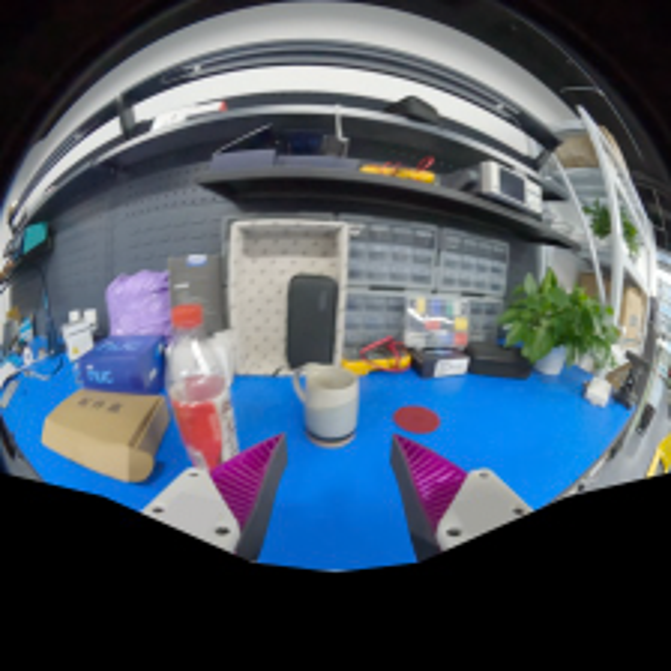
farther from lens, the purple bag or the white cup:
the purple bag
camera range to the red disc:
44 centimeters
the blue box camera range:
38 centimeters
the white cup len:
12 centimeters
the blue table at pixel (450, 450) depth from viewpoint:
36 centimeters
